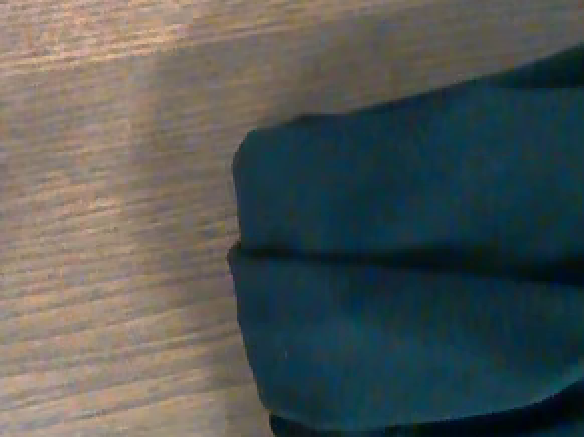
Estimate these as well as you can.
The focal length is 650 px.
distance from camera to point (374, 89) (m): 0.198
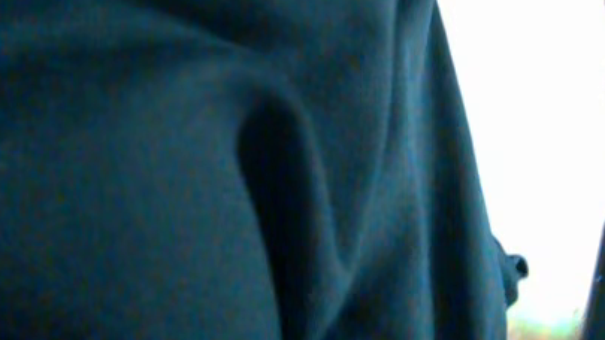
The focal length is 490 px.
distance from camera to point (399, 291) (m): 0.120
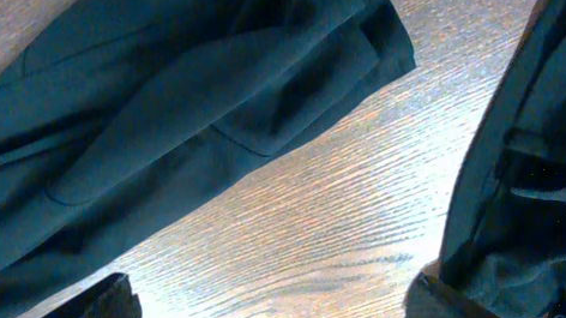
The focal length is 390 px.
distance from camera to point (22, 161) (m): 0.240
